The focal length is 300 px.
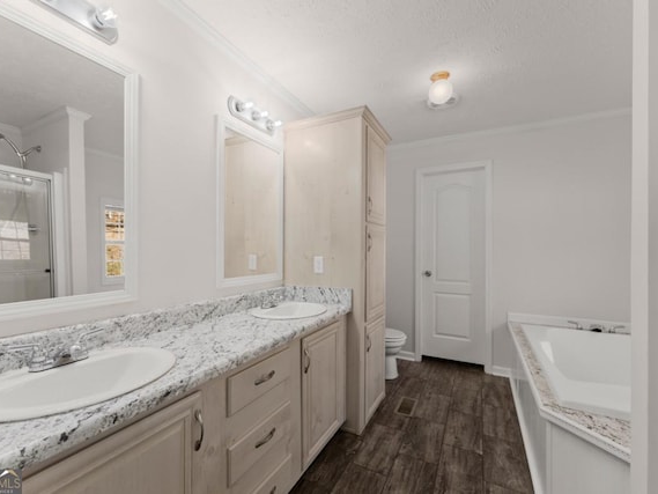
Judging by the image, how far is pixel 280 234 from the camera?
222cm

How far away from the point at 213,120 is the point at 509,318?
10.0 feet

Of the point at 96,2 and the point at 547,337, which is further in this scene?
the point at 547,337

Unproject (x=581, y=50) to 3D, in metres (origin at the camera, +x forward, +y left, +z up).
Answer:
(1.86, -1.53, 1.19)

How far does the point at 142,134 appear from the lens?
4.30 feet

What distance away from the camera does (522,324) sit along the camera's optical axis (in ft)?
9.33

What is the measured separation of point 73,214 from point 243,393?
0.94 m

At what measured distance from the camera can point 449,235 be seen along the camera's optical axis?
129 inches

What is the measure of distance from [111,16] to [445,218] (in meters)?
3.09

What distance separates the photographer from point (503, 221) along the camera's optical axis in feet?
9.84

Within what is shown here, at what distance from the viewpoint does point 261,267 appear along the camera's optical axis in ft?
6.76

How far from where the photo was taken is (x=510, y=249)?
297cm

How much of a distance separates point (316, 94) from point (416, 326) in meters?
2.56

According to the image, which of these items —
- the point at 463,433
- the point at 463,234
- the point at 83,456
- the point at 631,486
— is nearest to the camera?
the point at 631,486

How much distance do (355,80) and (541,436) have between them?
7.89 ft

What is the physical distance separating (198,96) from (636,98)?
1.72 m

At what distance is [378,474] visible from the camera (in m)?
1.65

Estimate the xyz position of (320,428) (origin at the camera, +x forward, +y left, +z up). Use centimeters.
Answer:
(171, 5, -104)

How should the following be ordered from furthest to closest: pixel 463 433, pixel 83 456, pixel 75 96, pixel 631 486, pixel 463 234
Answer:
pixel 463 234, pixel 463 433, pixel 75 96, pixel 83 456, pixel 631 486

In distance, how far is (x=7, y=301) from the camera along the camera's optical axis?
934 mm

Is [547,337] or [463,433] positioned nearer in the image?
[463,433]

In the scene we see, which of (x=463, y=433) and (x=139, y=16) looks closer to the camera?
(x=139, y=16)

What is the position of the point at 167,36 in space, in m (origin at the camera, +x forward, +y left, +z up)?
(1.41, 0.79, 1.02)
